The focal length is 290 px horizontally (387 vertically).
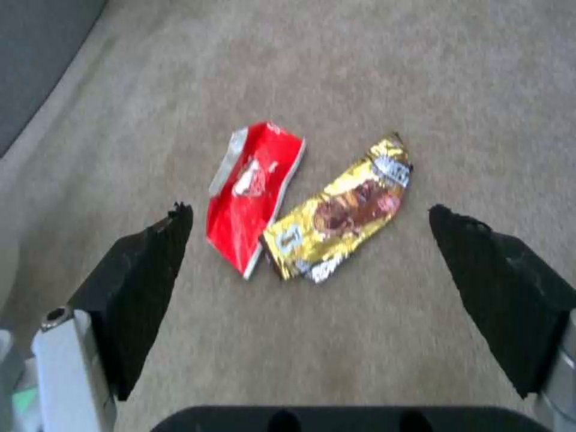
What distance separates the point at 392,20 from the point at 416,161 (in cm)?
23.0

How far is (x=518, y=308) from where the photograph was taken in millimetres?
79

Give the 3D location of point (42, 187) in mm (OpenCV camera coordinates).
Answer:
(-468, -42, 550)

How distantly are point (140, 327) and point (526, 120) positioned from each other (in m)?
0.43

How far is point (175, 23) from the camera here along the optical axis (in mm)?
688

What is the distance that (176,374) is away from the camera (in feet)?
1.07

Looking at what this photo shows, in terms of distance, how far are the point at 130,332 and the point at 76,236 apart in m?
0.49

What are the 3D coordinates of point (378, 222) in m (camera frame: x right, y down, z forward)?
(0.102, 0.005, 0.332)

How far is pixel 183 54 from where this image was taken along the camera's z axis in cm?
61.8

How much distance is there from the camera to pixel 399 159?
34.1 centimetres

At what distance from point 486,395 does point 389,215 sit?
153 mm

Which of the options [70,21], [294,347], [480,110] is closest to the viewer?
[294,347]

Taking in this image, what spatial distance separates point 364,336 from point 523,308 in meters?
0.23

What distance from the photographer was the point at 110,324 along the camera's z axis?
72mm

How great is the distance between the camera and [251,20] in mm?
600

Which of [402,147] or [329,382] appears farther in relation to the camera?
[402,147]

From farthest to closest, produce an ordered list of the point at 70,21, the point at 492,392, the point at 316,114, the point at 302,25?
the point at 70,21, the point at 302,25, the point at 316,114, the point at 492,392

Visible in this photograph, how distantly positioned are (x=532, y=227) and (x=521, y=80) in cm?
16.4

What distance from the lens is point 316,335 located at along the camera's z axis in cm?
30.5

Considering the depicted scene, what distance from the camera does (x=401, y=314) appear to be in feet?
0.95

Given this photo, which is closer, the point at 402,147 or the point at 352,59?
the point at 402,147

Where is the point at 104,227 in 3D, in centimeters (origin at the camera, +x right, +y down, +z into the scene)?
(-29.4, 1.3, 46.0)

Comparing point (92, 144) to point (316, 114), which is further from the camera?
point (92, 144)
